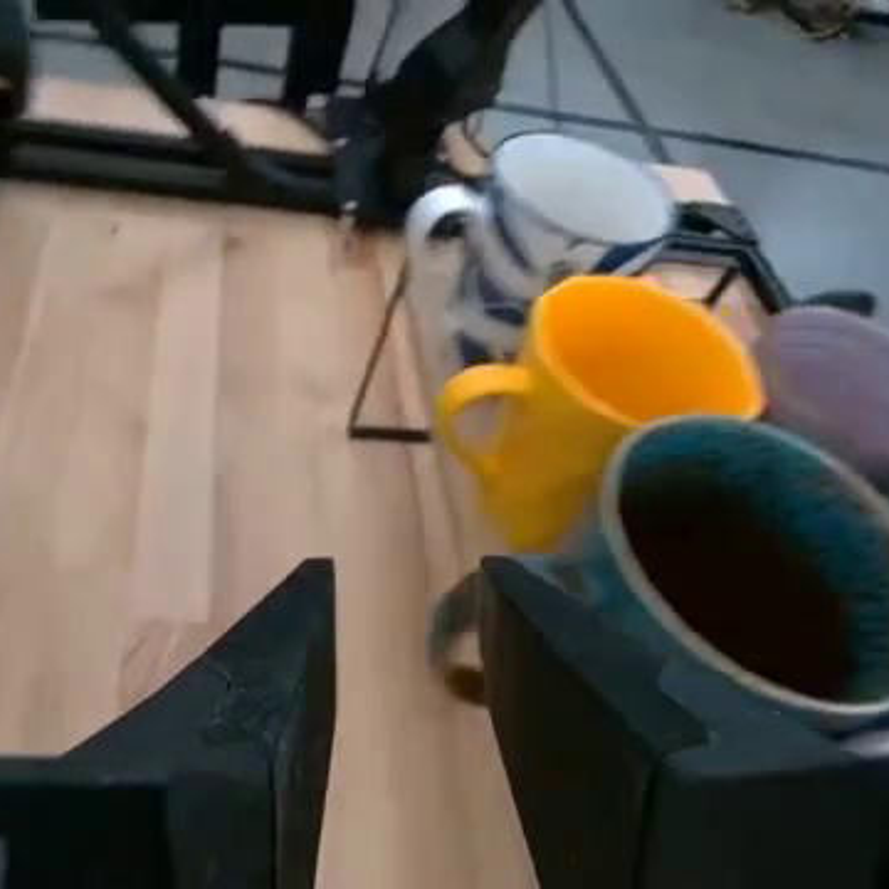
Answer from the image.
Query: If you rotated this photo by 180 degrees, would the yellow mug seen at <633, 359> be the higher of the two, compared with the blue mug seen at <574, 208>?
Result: yes
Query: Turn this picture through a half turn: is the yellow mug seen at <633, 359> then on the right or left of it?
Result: left
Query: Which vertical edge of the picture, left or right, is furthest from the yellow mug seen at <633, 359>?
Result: left
